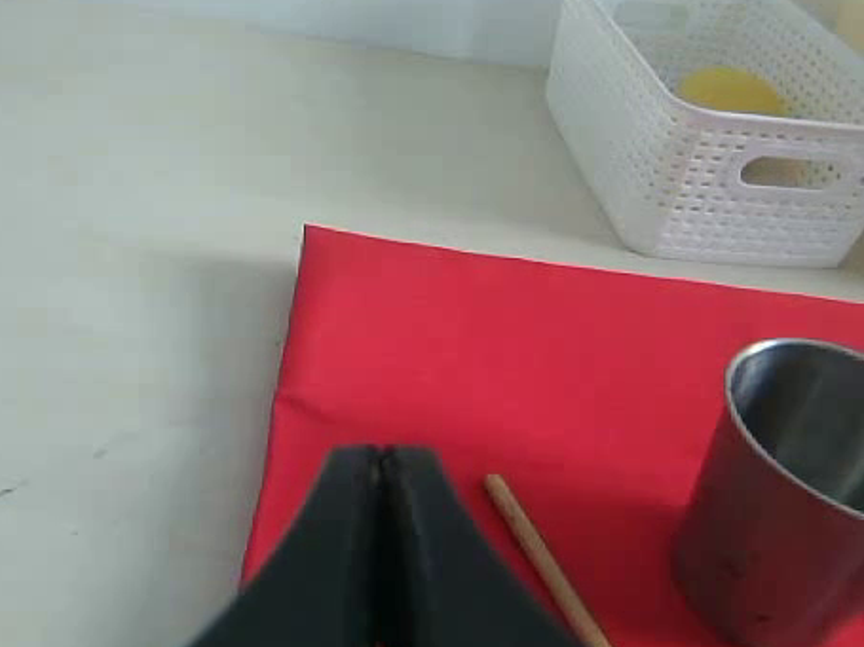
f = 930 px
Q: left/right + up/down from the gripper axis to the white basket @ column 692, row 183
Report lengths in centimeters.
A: In the gripper's frame, pointing the fingers straight at the white basket @ column 692, row 183 calls for a shift of 15.2 cm right and 5.2 cm down.
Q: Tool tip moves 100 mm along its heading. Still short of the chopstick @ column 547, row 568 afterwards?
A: yes
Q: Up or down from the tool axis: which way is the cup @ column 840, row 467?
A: In gripper coordinates, pointing straight at the cup @ column 840, row 467 requires the gripper to move down.
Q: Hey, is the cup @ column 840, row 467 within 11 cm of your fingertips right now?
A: no
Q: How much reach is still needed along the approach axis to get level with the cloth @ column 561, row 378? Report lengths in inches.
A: The along-axis distance from the fingertips to the cloth @ column 561, row 378 works out to 9.7 in.
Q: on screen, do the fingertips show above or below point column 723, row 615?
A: In the photo, the fingertips are above point column 723, row 615.
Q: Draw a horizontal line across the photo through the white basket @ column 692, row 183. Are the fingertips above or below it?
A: The fingertips appear below the white basket @ column 692, row 183 in the photo.
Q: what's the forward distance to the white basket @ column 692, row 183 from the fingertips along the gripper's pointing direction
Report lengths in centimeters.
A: Counting only the direction the gripper points, the white basket @ column 692, row 183 is ahead of the jaw tips by 34.3 cm.
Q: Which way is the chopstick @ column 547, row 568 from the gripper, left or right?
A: To grasp the chopstick @ column 547, row 568, the jaws have to slide right.
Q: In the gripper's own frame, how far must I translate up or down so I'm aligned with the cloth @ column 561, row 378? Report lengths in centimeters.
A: The up/down move of the end effector in its own frame that lines it up with the cloth @ column 561, row 378 is 10.9 cm down.
